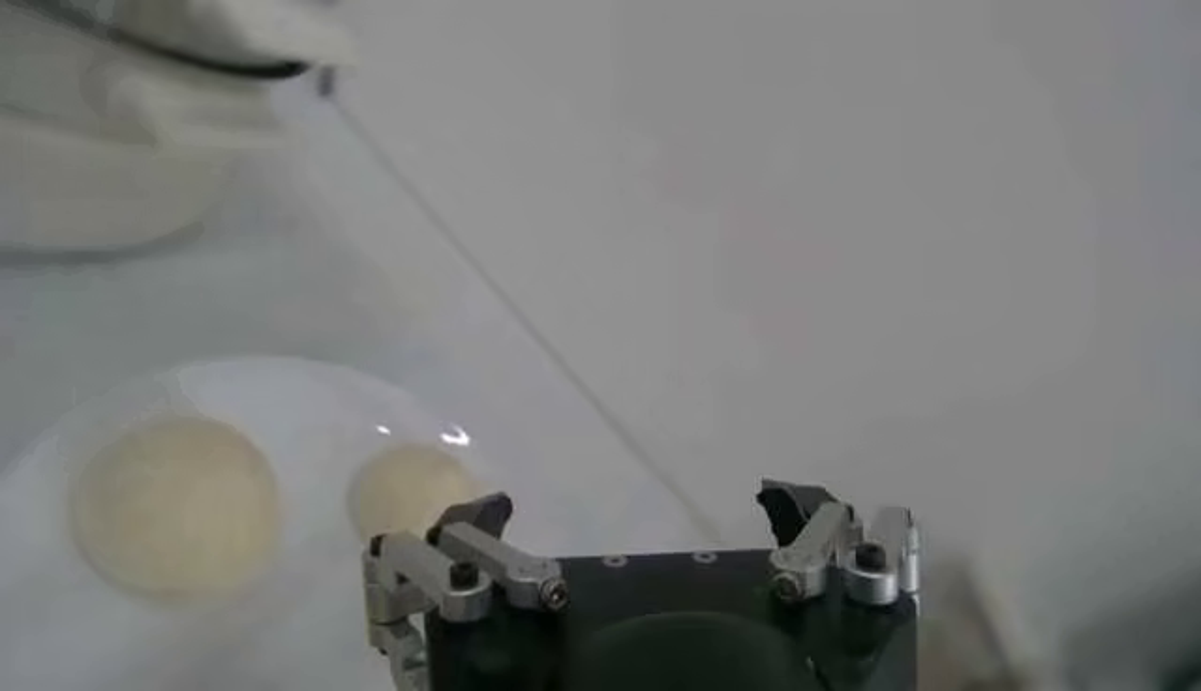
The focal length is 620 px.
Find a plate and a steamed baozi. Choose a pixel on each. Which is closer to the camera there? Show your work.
Plate: pixel (282, 387), depth ~ 37.6 cm
Steamed baozi: pixel (173, 504), depth ~ 28.7 cm
Compare the depths: 28.7 < 37.6
Closer: steamed baozi
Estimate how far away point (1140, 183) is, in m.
0.484
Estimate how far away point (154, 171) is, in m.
0.329
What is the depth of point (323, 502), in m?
0.357
